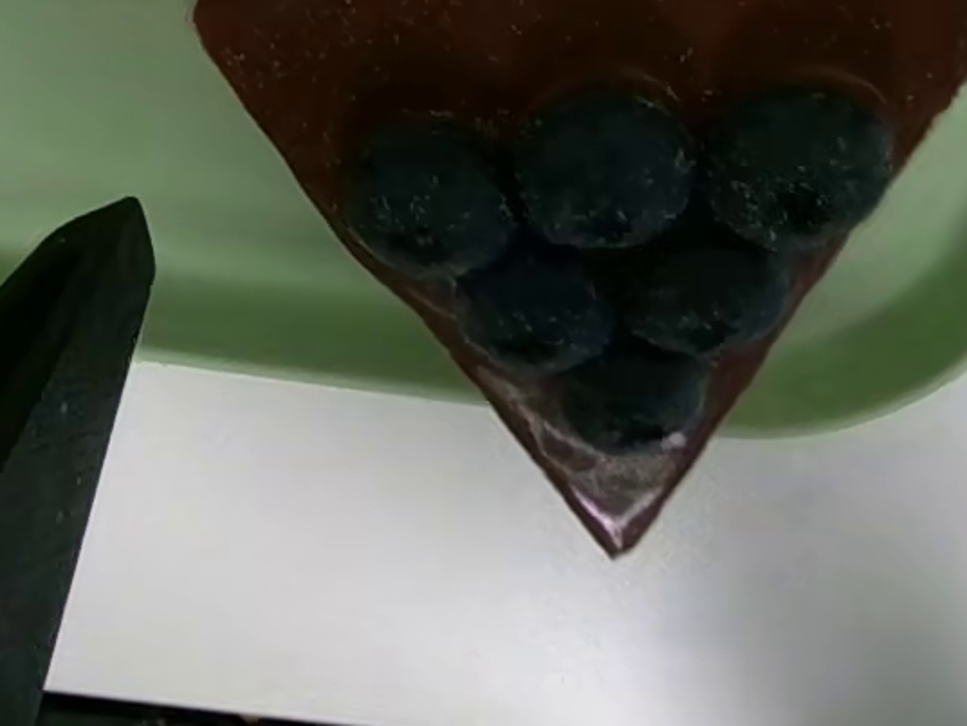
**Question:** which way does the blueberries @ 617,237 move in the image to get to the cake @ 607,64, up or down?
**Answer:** Up

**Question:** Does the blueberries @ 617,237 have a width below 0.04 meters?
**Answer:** Yes

